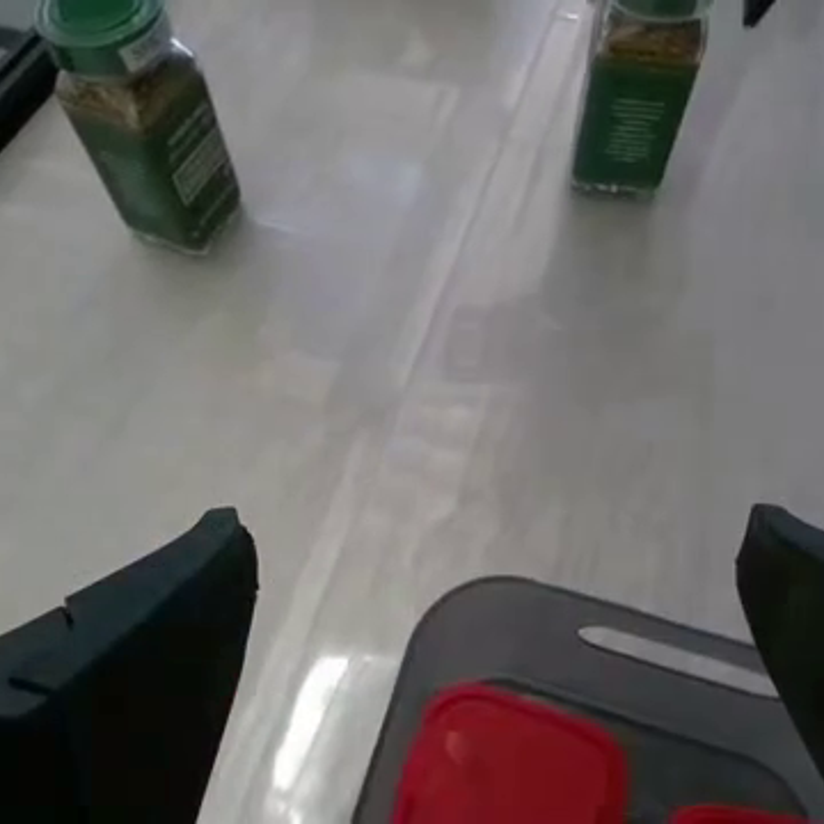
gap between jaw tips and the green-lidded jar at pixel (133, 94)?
Approximately 25.0 cm.
